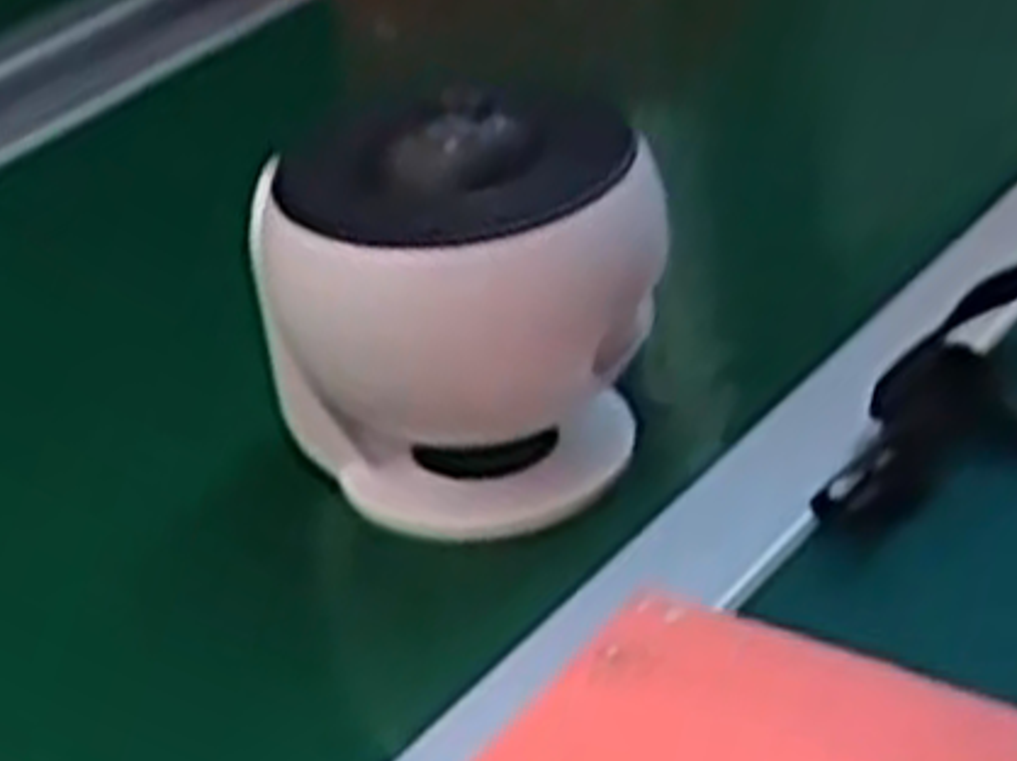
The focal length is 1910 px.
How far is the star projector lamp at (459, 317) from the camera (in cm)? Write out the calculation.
Opposite edges: (457, 90), (457, 544)
Real size ≈ 13.8 cm
Size in the image = 544 - 90 = 454 px
Depth = focal length × real size / size in the image = 1910 × 13.8 / 454 = 58.1 cm
